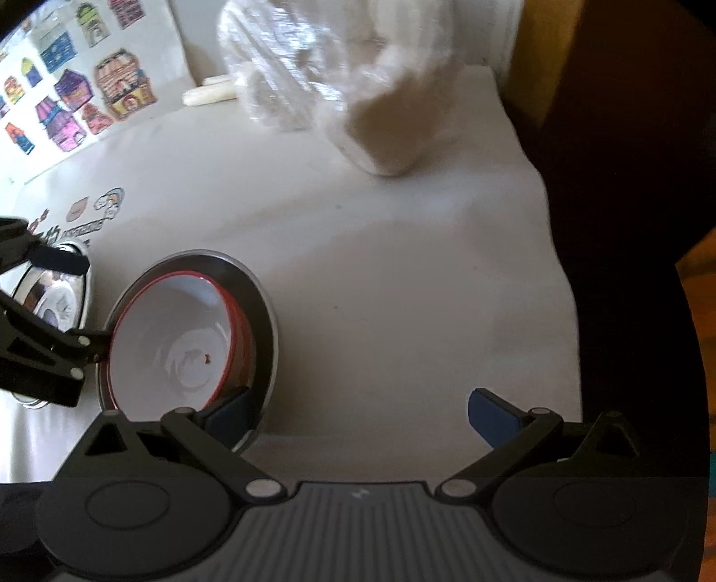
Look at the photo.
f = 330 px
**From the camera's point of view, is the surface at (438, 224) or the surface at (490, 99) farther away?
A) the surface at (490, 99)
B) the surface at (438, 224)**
A)

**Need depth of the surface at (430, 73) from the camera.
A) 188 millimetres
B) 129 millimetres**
A)

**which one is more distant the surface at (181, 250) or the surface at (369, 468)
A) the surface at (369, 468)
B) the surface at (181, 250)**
B)

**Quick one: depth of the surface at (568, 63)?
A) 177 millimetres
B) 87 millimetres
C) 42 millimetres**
A)

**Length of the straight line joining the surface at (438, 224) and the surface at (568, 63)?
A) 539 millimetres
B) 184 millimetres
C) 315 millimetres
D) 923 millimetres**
B)

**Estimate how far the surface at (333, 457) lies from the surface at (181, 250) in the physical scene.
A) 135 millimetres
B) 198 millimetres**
B)

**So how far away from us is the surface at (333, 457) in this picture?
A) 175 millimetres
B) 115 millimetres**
A)

